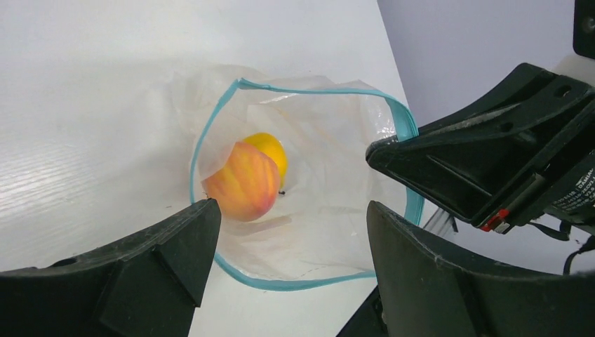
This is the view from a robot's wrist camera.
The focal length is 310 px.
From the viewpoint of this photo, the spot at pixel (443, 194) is 20.4 centimeters away.
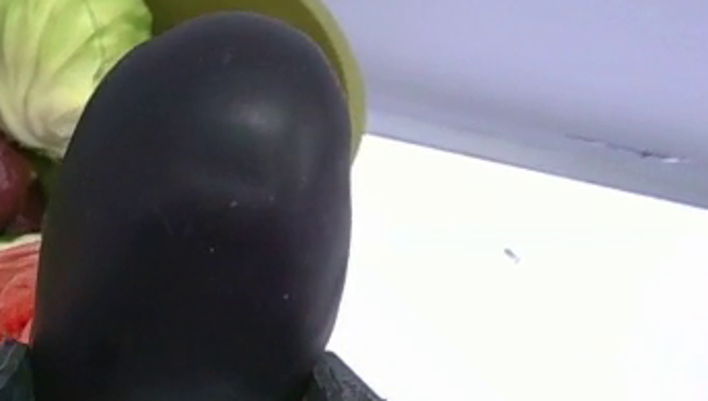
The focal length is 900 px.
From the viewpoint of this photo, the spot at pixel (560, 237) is 64.1 centimeters away.
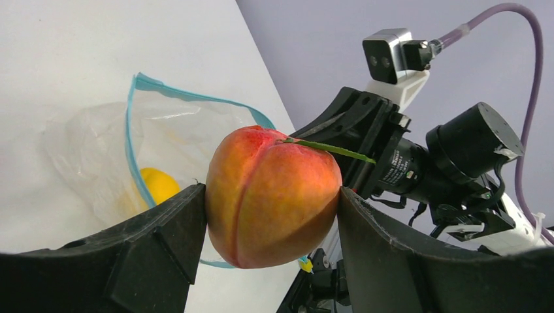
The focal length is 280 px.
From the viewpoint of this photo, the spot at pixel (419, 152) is 26.7 centimeters away.
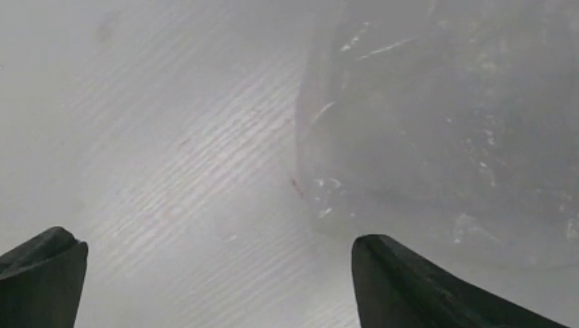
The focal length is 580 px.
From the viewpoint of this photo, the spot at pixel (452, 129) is 31.0 centimeters away.
